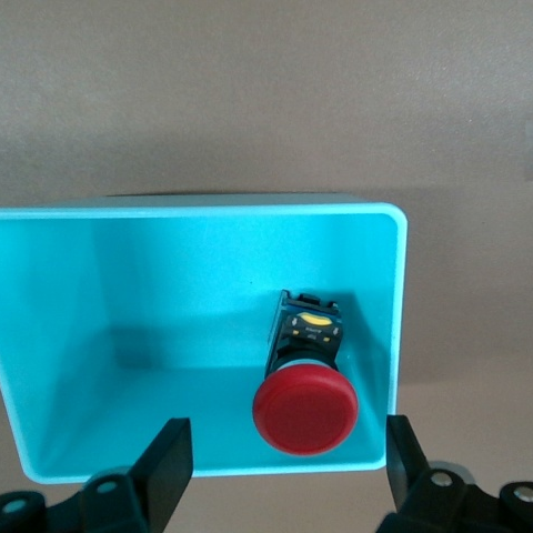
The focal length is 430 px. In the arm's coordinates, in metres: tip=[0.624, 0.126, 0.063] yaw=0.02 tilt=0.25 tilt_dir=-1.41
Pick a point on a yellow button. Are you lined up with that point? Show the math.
Yellow button: pixel (314, 319)
Spot straight below the gripper: (289, 434)
Gap right in the image ≈ 0.012 m
Gap up in the image ≈ 0.034 m
Image right, in the arm's axes = (cos(yaw), sin(yaw)) = (cos(0.02), sin(0.02)) = (1.000, 0.020)
Image up, in the arm's axes = (-sin(yaw), cos(yaw)) = (-0.020, 1.000)
Move = gap right × image right + gap up × image up = 0.012 × (1.000, 0.020) + 0.034 × (-0.020, 1.000) = (0.011, 0.034) m
Goal = tip + move = (0.624, 0.126) + (0.011, 0.034) = (0.635, 0.160) m
Distance to move = √(0.011² + 0.034²) = 0.036 m
Lined up (within 0.02 m)? 0.036 ≥ 0.02, so no
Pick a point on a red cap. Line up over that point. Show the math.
Red cap: pixel (304, 402)
Spot straight below the gripper: (289, 434)
Gap right in the image ≈ 0.006 m
Gap up in the image ≈ 0.021 m
Image right, in the arm's axes = (cos(yaw), sin(yaw)) = (cos(0.02), sin(0.02)) = (1.000, 0.020)
Image up, in the arm's axes = (-sin(yaw), cos(yaw)) = (-0.020, 1.000)
Move = gap right × image right + gap up × image up = 0.006 × (1.000, 0.020) + 0.021 × (-0.020, 1.000) = (0.006, 0.021) m
Goal = tip + move = (0.624, 0.126) + (0.006, 0.021) = (0.630, 0.147) m
Distance to move = √(0.006² + 0.021²) = 0.022 m
Lined up already (within 0.02 m)? 0.022 ≥ 0.02, so no
